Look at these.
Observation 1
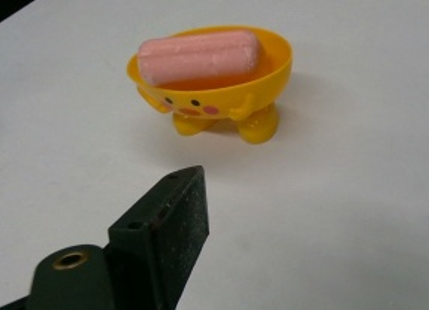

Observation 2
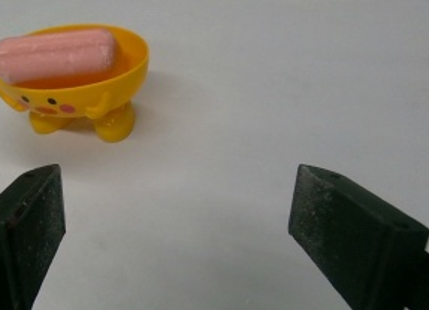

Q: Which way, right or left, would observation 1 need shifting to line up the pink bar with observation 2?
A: left
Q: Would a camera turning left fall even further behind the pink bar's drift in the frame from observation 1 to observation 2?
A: no
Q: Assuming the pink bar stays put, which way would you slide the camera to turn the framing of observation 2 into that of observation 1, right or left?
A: left
